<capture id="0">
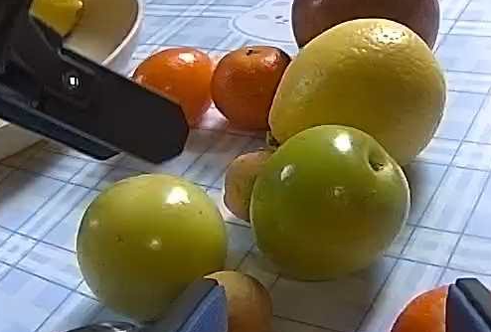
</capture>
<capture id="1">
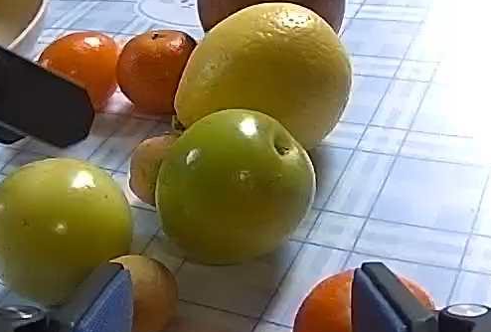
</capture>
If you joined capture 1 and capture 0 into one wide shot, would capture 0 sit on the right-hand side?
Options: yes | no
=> no
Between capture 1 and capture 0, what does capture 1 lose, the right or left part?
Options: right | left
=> left
